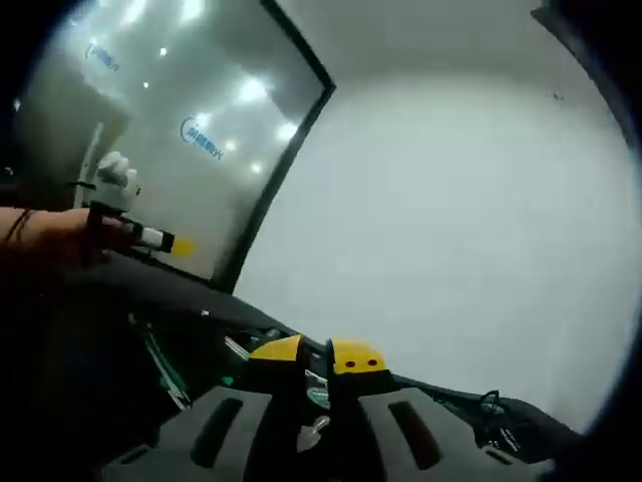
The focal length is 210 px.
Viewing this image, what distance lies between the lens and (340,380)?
67 millimetres

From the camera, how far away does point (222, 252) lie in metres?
0.900

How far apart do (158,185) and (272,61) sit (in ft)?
2.945

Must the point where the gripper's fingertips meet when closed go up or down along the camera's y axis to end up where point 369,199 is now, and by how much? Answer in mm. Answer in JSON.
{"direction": "up", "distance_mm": 211}

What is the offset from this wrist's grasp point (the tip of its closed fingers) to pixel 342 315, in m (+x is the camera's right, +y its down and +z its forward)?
(0.064, 0.186, 0.519)

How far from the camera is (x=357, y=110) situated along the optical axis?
1042 mm

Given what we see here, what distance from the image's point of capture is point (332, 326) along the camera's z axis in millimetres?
647

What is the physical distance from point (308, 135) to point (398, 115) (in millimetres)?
534

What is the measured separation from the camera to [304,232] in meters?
0.856

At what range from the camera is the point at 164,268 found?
67.3cm

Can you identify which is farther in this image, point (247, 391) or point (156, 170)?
point (156, 170)

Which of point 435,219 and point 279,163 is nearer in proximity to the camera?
point 435,219

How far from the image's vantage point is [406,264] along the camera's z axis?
24.21 inches

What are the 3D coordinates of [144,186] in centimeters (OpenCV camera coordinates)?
(-63.1, -19.6, 55.8)

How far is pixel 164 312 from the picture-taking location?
230mm

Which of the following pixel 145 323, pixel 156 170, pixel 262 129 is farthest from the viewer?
pixel 262 129

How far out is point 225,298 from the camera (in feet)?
2.297

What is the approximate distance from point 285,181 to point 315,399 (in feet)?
3.297

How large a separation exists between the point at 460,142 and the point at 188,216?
116.4cm

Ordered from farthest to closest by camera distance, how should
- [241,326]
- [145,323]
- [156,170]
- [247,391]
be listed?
[156,170] → [241,326] → [145,323] → [247,391]

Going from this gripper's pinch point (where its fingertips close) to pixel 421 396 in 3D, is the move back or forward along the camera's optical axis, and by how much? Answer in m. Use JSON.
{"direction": "back", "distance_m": 0.078}

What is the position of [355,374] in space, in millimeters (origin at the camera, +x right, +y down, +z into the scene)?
(14, 53, 71)

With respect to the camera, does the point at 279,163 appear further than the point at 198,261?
Yes

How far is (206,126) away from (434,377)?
3.936 ft

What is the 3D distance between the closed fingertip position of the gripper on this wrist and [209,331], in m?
0.233

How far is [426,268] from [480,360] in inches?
13.33

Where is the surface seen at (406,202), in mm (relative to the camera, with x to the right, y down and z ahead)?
(310, -135, 696)
